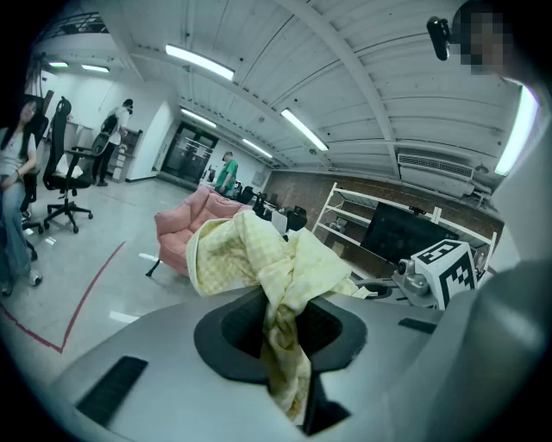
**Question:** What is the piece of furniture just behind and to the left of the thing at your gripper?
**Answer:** It's a pink armchair.

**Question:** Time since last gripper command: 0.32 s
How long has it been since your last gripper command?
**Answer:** 0.32 seconds

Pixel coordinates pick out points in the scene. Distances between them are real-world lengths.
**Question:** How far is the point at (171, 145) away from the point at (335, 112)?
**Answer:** approx. 5.93 m

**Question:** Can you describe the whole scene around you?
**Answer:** I'm in a bright room with a pale floor, a white ceiling and long strip lights. A pale yellow checked cloth is at my gripper, with a pink armchair behind it and a dark screen by white shelves to the right. Several people are around the room, and there is red tape on the floor to the left.

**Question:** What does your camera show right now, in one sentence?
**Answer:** A yellow checked cloth is in front of the gripper in a large indoor room with chairs, shelves and several people.

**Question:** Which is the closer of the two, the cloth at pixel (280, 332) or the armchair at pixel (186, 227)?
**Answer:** the cloth

